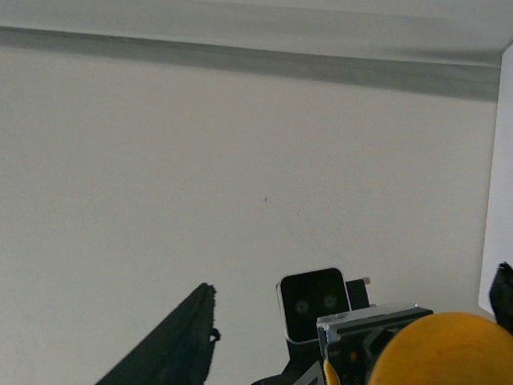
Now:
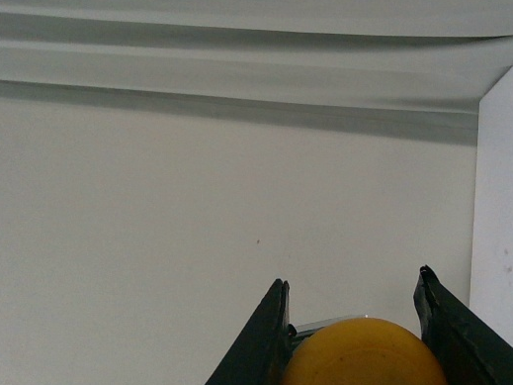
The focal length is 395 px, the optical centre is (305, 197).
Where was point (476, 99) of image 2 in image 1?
[500, 50]
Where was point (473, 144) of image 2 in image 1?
[494, 101]
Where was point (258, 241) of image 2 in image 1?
[266, 199]
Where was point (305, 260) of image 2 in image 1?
[314, 219]
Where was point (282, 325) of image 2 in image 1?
on the gripper
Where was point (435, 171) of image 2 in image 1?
[452, 128]
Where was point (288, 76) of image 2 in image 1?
[299, 22]
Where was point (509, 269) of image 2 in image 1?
out of view
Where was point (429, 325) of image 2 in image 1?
on the gripper
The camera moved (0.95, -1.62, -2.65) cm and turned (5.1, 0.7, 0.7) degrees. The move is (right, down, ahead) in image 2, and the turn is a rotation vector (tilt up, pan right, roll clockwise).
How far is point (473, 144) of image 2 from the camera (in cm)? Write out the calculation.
In image 1: (494, 101)
Lens distortion: small
Corrected for the turn = (494, 101) rotated by (-5.1, -0.7, -0.7) degrees = (484, 136)
Disparity in x = 484 - 473 = 11 px
Pixels from centre = 484 - 305 = 179 px
Depth = (focal length * move right - pixels from centre * move ahead) / disparity = (395 * 0.95 - 179 * (-2.65)) / 11 = (375.25 - (-474.35)) / 11 = 849.6 / 11 = 77.2 cm
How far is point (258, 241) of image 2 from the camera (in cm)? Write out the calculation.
In image 1: (266, 199)
Lens distortion: small
Corrected for the turn = (266, 199) rotated by (-5.1, -0.7, -0.7) degrees = (261, 235)
Disparity in y = 235 - 241 = -6 px, too small to triangulate
Estimated depth ~ 80.4 cm
